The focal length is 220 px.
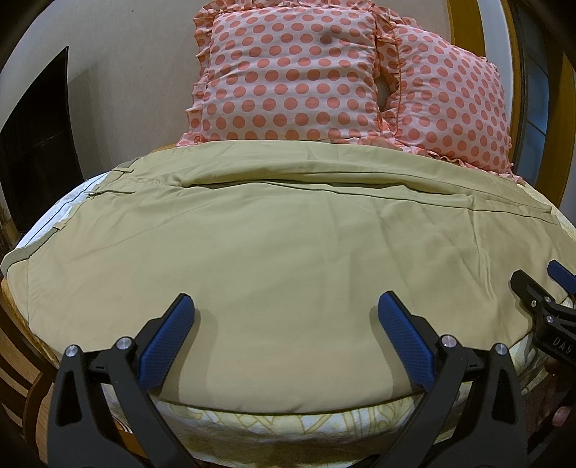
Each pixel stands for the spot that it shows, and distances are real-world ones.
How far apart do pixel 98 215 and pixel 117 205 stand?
1.21 inches

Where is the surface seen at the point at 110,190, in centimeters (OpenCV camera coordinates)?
(-26.7, -6.8, 24.8)

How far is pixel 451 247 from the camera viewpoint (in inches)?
5.83

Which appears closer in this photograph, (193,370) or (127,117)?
(193,370)

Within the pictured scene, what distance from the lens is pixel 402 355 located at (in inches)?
3.02

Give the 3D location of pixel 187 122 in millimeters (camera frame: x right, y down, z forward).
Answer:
(-304, -344, 558)

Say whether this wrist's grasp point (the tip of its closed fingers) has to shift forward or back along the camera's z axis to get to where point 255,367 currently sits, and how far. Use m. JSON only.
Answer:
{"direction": "back", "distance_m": 0.043}

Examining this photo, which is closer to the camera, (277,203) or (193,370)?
(193,370)

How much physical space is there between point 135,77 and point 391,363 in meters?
0.885

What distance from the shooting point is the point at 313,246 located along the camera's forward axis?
15.8 centimetres

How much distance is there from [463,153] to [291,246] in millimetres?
526

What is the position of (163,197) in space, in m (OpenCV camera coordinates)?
(-0.140, -0.044, 0.219)

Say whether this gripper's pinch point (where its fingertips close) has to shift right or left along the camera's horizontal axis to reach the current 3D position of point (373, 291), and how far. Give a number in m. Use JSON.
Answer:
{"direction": "right", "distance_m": 0.052}

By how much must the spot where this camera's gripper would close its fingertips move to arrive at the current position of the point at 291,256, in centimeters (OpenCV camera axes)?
(0.3, -2.1, 1.9)

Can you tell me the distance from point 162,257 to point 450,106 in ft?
1.983

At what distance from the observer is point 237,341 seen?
0.322ft

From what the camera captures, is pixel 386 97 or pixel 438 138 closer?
pixel 438 138

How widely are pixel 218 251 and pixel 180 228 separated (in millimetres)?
51

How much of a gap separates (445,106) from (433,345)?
1.788ft

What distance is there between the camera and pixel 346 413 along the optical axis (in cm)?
7.0

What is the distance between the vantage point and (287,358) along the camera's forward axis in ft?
0.299

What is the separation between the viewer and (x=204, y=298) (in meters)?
0.119

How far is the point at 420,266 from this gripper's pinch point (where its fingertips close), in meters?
0.095

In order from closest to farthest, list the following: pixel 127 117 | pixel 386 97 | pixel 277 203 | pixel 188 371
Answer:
pixel 188 371
pixel 277 203
pixel 386 97
pixel 127 117

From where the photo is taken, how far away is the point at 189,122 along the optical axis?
19.67 inches

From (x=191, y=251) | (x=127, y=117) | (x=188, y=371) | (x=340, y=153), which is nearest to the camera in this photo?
(x=188, y=371)

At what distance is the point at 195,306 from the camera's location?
0.377ft
